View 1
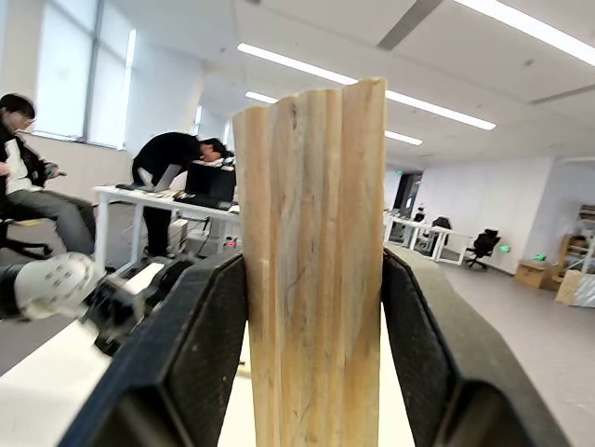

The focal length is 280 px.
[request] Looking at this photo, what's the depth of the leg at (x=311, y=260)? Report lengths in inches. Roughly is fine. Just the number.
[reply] 3
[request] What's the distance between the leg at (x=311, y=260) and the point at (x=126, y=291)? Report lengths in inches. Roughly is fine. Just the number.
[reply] 12
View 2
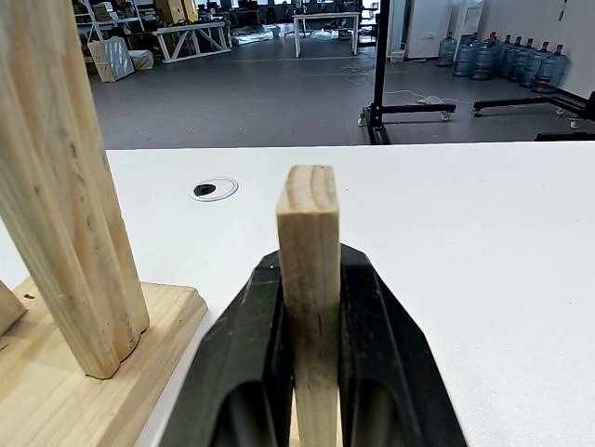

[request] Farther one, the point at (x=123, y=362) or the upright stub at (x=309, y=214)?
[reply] point at (x=123, y=362)
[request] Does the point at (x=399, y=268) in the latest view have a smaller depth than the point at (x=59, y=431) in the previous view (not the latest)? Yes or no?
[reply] yes
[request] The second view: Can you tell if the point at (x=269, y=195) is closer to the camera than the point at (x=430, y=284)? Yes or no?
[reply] no
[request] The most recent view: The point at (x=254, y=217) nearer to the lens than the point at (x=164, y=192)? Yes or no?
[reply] yes
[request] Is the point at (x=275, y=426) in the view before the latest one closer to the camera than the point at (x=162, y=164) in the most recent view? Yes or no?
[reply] yes
